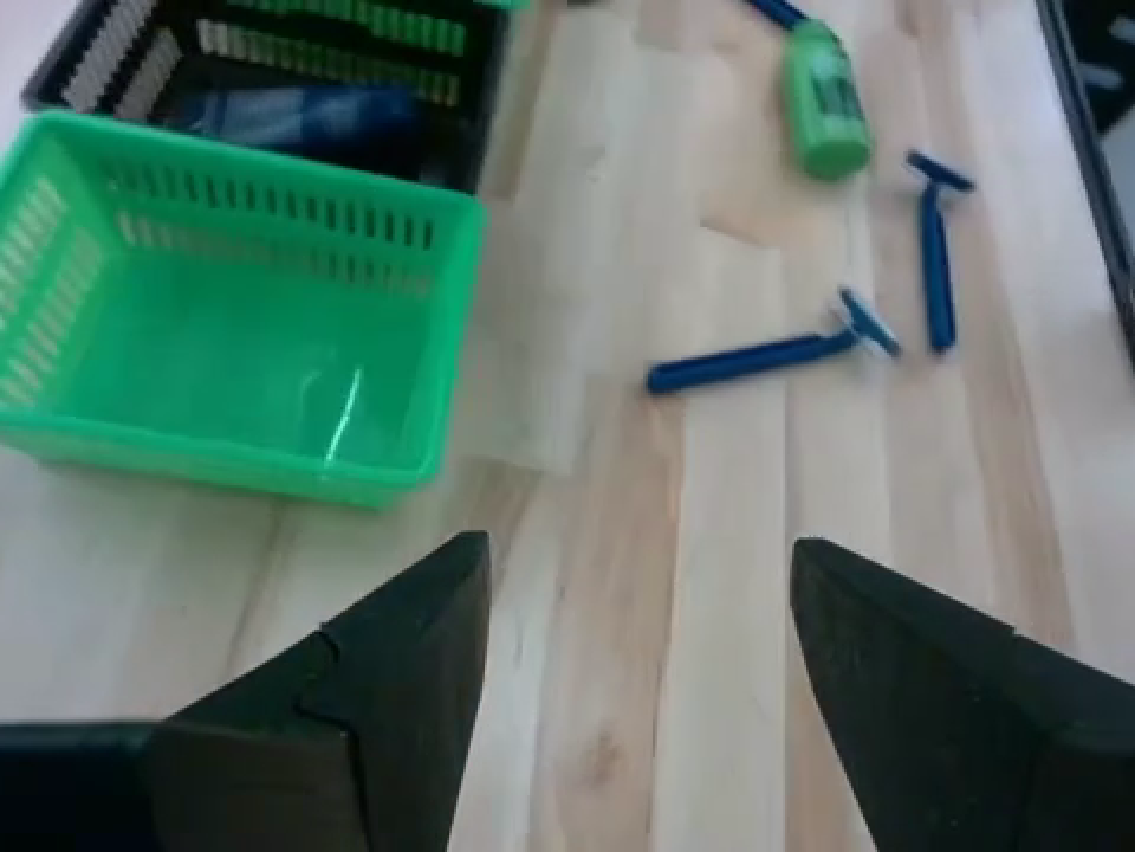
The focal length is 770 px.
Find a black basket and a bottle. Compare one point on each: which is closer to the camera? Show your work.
Black basket: pixel (145, 50), depth ≈ 31.1 cm
Bottle: pixel (828, 119), depth ≈ 38.1 cm
Compare the depths: 31.1 < 38.1
Answer: black basket
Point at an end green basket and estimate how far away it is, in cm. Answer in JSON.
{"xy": [185, 320], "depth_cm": 28.8}
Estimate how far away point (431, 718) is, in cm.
7.6
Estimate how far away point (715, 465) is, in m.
0.308
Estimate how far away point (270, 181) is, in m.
0.265
